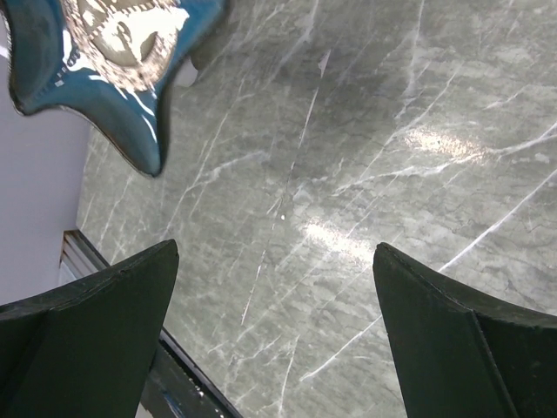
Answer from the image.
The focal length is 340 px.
What's the depth of point column 433, row 136 in this frame? (Unit: cm) Round it. Digits only.
27
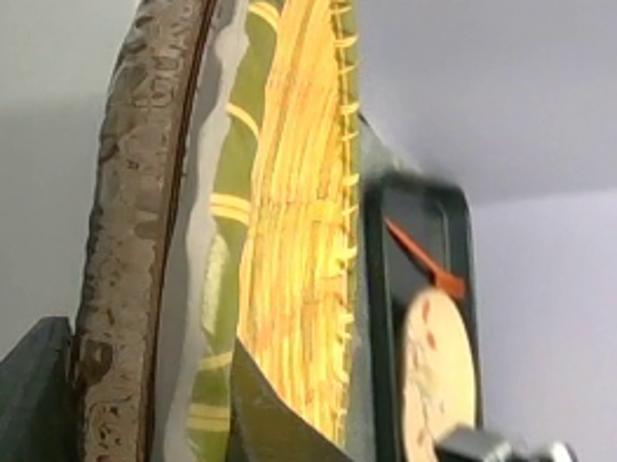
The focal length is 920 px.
What's the depth of point column 510, row 186 in this frame? (Unit: cm) Round it. Digits only.
105
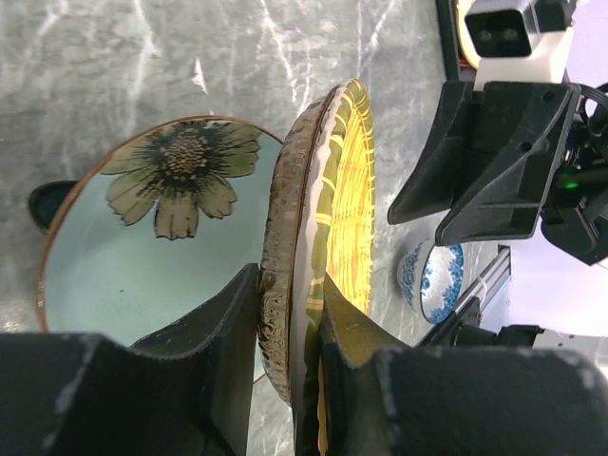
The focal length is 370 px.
What's the depth of point column 546, row 162 in this frame? (Unit: cm) Round it. Digits only.
24
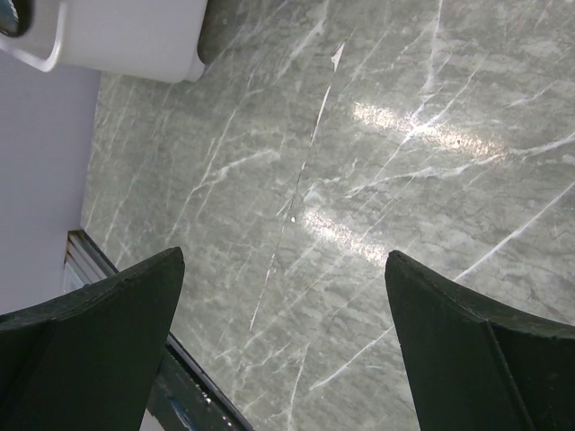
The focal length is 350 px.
What's the depth of point column 31, row 314 in this frame? (Unit: cm) Round it. Digits only.
8
